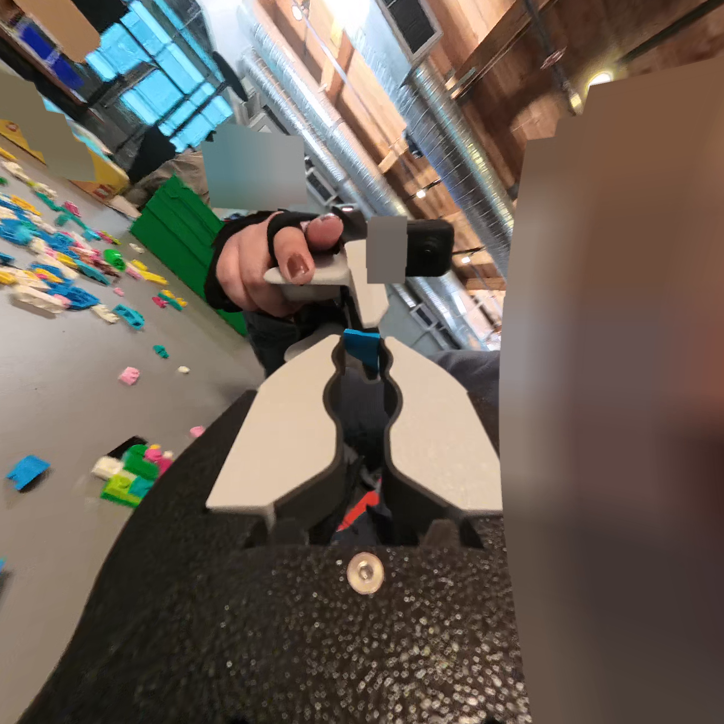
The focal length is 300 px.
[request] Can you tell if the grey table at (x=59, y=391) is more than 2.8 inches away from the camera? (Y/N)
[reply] Y.
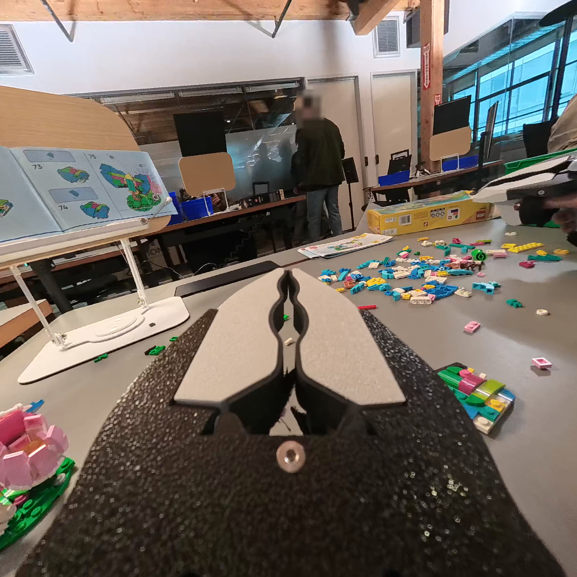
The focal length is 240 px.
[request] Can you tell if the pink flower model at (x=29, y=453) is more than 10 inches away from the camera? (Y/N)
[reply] N.
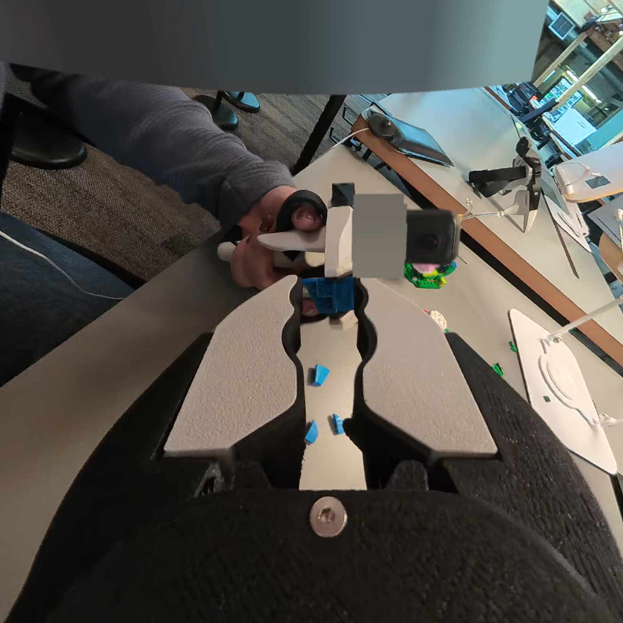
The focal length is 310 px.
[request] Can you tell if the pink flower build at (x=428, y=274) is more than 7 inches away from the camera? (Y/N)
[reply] Y.
